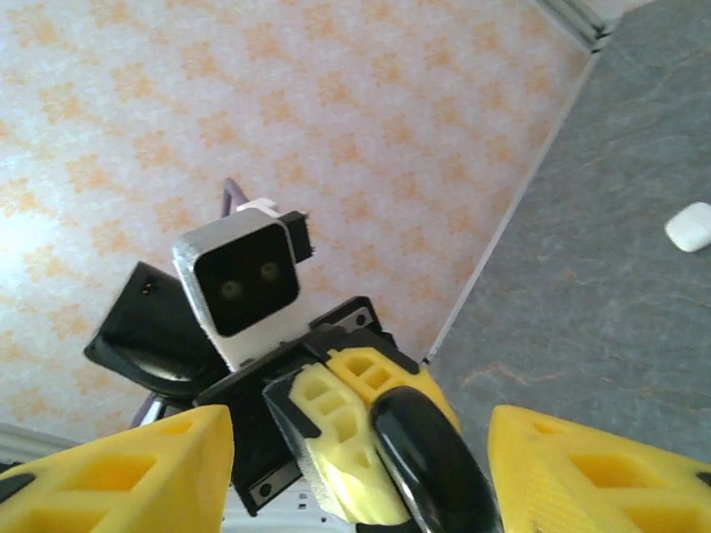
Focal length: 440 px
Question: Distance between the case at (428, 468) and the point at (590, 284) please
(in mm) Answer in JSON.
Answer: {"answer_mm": 485}

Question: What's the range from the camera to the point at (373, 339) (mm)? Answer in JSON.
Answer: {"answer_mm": 190}

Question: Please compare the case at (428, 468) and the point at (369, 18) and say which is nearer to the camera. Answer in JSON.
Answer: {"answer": "case at (428, 468)"}

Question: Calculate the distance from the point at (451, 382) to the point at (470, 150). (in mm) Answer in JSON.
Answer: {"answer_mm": 400}

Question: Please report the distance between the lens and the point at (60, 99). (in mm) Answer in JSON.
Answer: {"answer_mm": 577}

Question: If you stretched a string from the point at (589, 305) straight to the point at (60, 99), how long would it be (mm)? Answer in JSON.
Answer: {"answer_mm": 729}

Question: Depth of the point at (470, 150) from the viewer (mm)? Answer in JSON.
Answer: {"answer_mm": 767}

